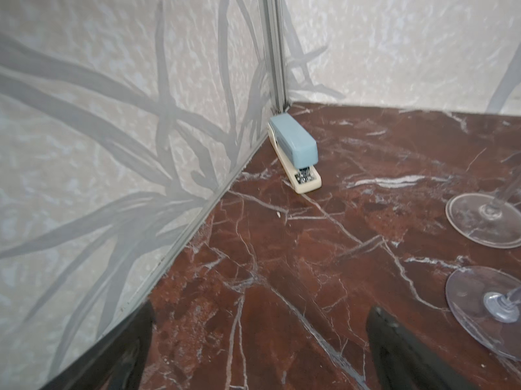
How much does the wrist need to advance for the fingertips to be even with the blue stapler located at (x=295, y=149)? Answer: 21.4 cm in the pointing direction.
Across and up/down, how far is the blue stapler located at (x=295, y=149) from where the TCP is pointing? Answer: 5.1 cm right and 1.0 cm up.
